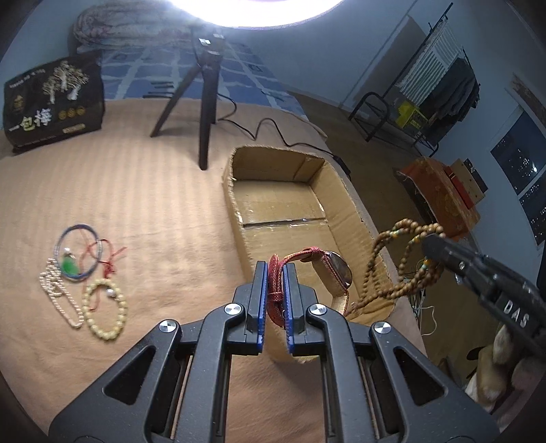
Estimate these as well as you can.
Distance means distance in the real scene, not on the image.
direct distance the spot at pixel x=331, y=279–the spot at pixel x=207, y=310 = 13.7cm
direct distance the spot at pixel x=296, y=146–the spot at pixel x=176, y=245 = 33.0cm
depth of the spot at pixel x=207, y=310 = 19.7cm
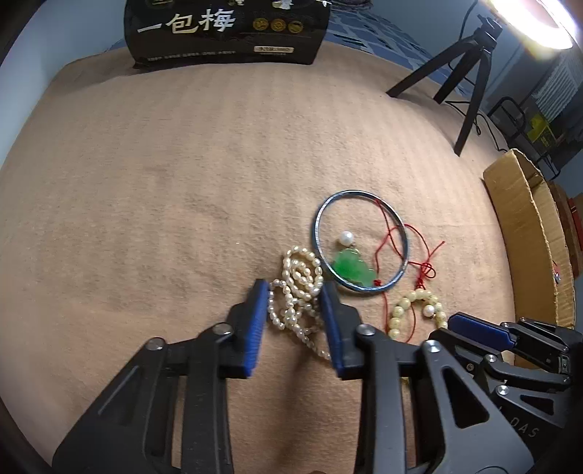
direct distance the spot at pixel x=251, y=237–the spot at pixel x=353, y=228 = 6.4cm
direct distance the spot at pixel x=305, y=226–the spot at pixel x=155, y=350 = 10.4cm
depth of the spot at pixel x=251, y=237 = 12.6cm
